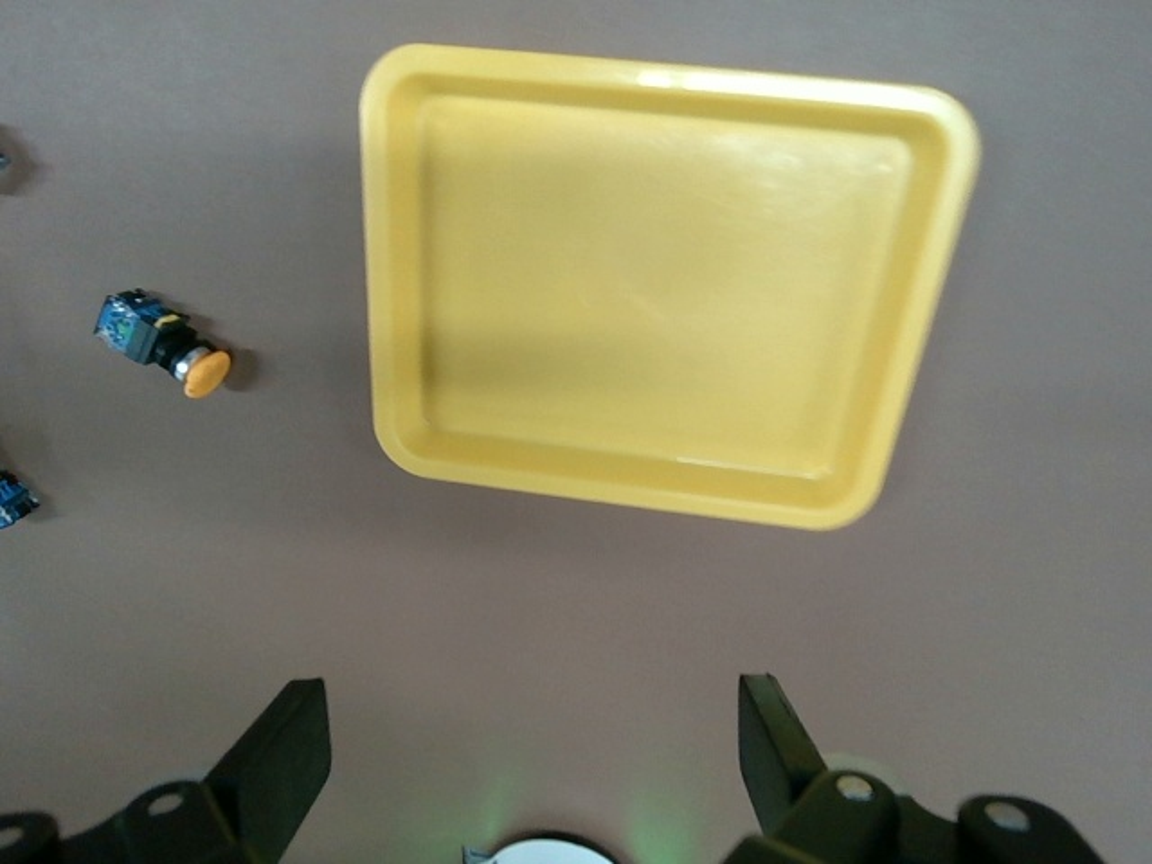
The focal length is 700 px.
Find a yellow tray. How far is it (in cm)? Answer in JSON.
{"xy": [654, 278], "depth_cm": 43.2}
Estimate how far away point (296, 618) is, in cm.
58.9
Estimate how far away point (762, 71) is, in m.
0.378
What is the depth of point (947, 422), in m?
0.444
